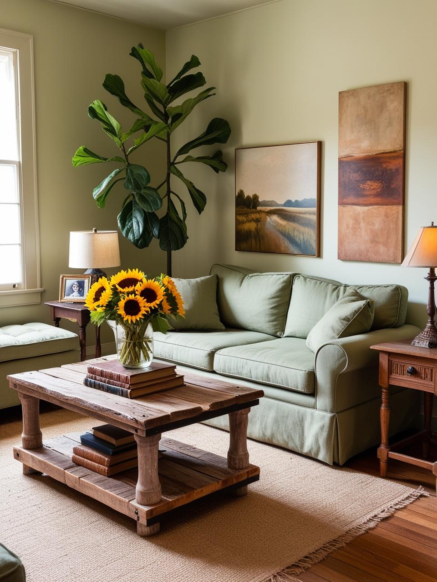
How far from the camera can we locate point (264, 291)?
4.27m

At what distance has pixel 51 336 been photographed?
415cm

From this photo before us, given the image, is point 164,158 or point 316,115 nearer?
point 316,115

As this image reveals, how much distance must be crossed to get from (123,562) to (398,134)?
2933 mm

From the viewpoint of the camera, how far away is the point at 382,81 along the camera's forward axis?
12.9 feet

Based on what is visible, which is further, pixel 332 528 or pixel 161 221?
pixel 161 221

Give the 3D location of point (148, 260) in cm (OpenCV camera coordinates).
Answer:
(-64, -27, 552)

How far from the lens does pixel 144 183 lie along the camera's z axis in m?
4.45

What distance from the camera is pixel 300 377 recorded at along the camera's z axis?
327 centimetres

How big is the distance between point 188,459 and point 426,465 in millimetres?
1157

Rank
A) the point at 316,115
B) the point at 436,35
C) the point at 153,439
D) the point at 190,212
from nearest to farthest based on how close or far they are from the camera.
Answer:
the point at 153,439
the point at 436,35
the point at 316,115
the point at 190,212

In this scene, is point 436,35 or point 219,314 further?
point 219,314

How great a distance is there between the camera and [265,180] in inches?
185

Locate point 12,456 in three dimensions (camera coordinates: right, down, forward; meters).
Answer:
(-1.15, 0.93, 3.40)

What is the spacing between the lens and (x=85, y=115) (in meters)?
4.95

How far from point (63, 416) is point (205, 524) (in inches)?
69.8

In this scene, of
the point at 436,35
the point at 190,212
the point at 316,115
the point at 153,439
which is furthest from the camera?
the point at 190,212

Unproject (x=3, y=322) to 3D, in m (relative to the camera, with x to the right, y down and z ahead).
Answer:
(-1.61, 0.24, 4.57)

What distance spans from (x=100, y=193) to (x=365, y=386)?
2.44 meters

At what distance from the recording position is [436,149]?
145 inches

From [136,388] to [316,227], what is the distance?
2.19m

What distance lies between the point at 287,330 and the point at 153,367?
58.9 inches

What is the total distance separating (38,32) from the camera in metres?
4.60
